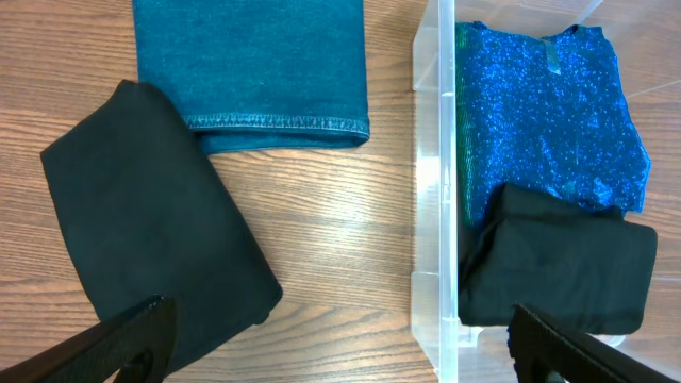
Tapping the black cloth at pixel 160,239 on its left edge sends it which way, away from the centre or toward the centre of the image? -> toward the centre
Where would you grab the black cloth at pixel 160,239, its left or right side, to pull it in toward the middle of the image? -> right
